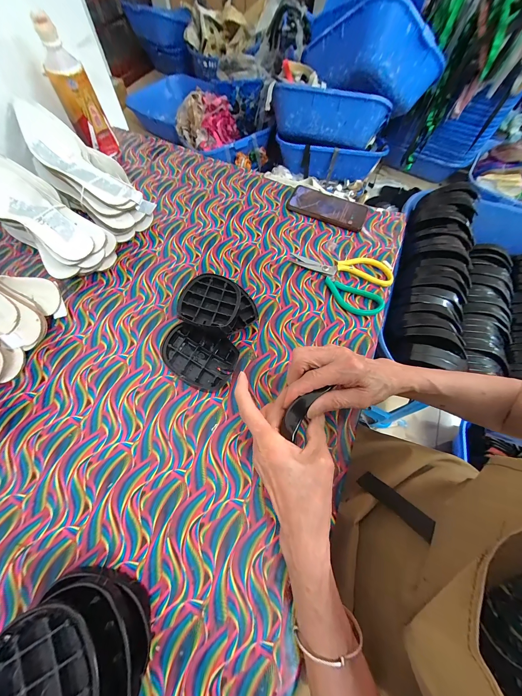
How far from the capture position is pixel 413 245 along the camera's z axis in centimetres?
58.7

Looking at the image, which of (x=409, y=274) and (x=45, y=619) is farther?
(x=409, y=274)

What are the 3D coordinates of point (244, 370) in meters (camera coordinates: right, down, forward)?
(-0.024, 0.034, 0.368)

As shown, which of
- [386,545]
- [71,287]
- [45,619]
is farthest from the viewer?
[71,287]

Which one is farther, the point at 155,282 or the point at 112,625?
the point at 155,282

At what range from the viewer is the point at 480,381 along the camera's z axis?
33.3cm

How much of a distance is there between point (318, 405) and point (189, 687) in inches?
11.69

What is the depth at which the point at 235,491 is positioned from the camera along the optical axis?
0.304 m

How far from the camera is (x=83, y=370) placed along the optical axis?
363mm

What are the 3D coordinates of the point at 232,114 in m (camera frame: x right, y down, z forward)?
(-0.172, -1.425, 1.492)

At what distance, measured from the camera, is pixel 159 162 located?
22.59 inches

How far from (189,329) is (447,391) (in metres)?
0.364

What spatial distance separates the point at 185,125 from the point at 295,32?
3.266ft

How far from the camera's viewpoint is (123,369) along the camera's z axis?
36.5 centimetres

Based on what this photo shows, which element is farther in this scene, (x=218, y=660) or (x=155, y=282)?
(x=155, y=282)

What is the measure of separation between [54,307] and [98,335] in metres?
0.084

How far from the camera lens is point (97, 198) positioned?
1.426 feet

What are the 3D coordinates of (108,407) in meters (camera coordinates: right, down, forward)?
(-0.214, 0.084, 0.342)

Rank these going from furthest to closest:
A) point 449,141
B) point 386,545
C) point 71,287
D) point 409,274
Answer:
point 449,141
point 409,274
point 71,287
point 386,545

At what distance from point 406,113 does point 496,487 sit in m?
2.139

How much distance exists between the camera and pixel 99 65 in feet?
1.865

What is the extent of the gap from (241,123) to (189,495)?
6.571 feet

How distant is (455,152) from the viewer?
69.68 inches
